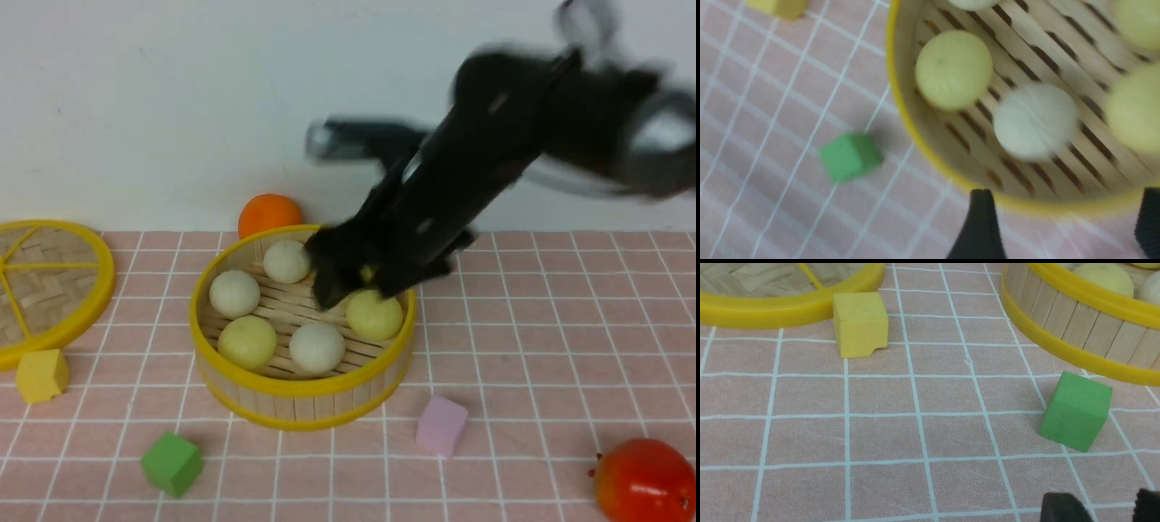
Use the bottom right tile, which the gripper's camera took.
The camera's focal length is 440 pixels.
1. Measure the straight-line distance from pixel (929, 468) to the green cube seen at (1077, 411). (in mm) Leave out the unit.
108
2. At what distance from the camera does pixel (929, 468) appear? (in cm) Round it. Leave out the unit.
29
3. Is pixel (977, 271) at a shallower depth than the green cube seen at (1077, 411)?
No
